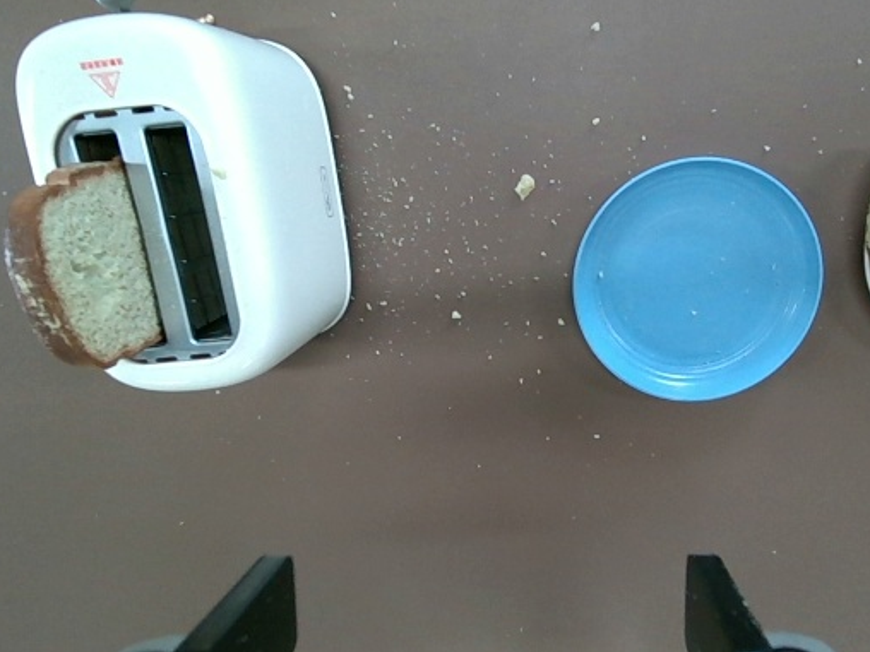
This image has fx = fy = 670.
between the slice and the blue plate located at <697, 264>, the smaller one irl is the slice.
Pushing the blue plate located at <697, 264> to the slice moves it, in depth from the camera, closer
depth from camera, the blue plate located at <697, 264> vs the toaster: farther
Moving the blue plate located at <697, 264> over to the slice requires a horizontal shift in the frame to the left.
